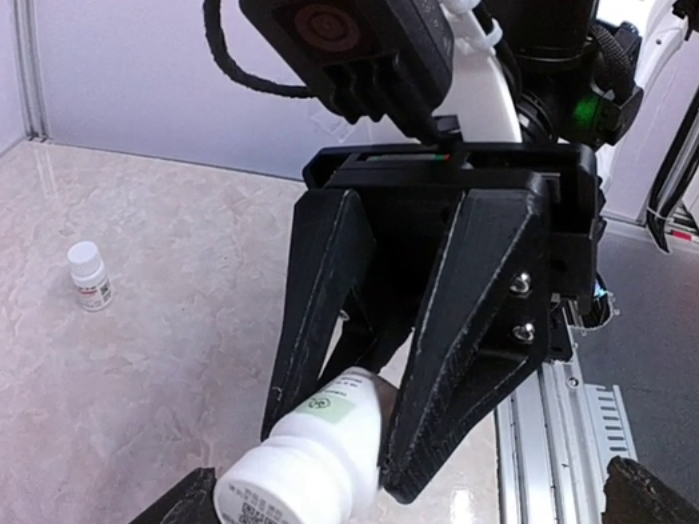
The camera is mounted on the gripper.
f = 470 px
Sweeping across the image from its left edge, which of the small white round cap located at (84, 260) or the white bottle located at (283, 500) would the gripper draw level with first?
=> the small white round cap
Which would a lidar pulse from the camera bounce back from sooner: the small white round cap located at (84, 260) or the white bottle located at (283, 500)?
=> the white bottle
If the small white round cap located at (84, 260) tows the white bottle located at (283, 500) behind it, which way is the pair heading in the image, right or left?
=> left
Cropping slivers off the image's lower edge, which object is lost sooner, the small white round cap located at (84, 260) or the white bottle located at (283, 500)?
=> the white bottle
